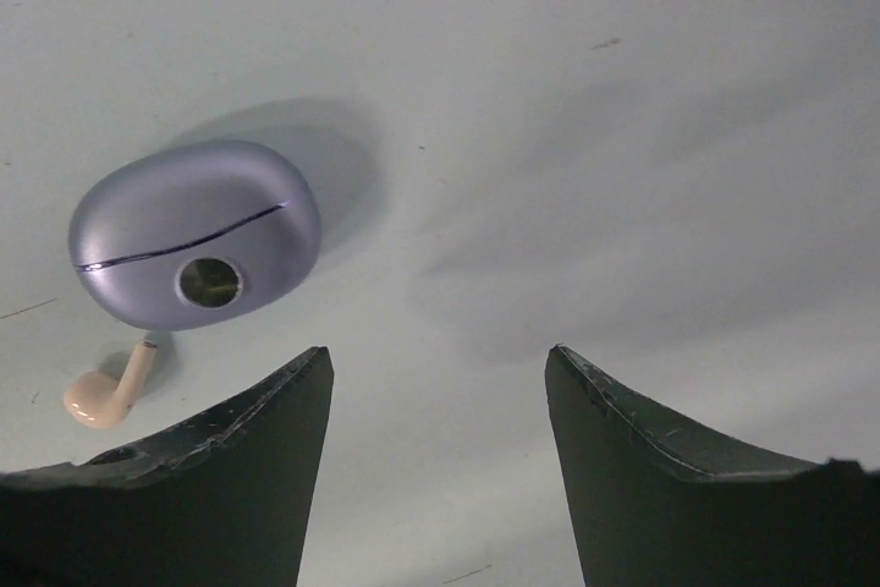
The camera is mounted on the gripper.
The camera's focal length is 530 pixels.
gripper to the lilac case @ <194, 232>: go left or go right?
From what I can see, left.
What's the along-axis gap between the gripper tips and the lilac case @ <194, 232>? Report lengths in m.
Still 0.014 m.
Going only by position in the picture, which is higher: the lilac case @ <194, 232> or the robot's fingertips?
The lilac case @ <194, 232> is higher in the picture.
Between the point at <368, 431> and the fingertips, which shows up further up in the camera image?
In the camera image, the fingertips appear further up.
